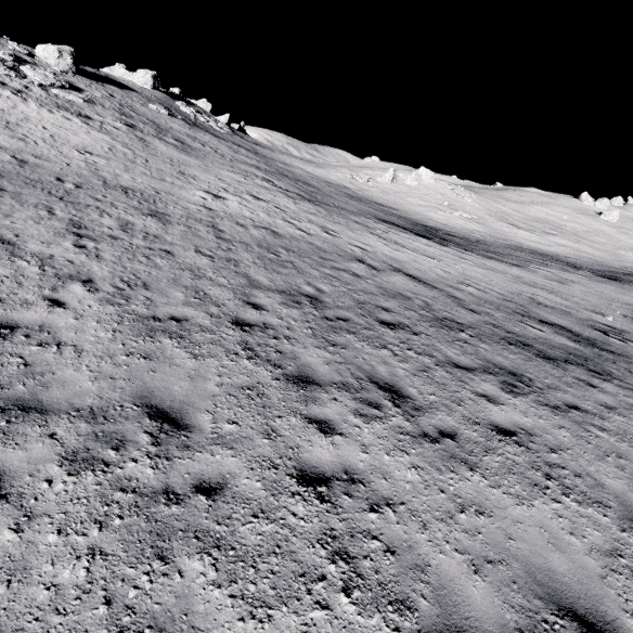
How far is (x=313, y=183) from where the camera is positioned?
3852 centimetres

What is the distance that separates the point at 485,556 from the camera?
4.30m

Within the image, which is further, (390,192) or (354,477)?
(390,192)

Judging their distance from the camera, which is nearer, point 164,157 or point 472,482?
point 472,482

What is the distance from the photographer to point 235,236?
13.6m

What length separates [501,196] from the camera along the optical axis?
2863 inches

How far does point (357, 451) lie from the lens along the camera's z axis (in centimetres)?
535

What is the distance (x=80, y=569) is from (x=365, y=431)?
154 inches

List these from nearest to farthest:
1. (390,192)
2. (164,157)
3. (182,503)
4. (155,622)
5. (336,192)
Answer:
(155,622), (182,503), (164,157), (336,192), (390,192)

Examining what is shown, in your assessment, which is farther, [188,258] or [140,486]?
[188,258]

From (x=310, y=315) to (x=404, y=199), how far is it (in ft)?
155

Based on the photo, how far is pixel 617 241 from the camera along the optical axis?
60.6m

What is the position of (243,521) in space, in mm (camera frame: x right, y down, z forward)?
(-829, 2338, 4032)

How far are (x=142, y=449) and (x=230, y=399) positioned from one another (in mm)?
1483

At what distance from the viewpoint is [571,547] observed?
4685 mm

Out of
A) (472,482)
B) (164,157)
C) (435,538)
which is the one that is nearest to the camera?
(435,538)

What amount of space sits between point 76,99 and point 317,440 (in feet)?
115

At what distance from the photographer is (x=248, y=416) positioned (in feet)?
18.0

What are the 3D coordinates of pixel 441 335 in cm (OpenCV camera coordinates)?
(365, 54, 1001)

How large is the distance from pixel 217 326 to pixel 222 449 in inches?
130

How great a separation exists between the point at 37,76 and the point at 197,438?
3649 centimetres

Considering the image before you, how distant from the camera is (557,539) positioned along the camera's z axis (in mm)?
4756

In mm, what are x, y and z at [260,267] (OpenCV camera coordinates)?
(-1812, -1629, 11356)
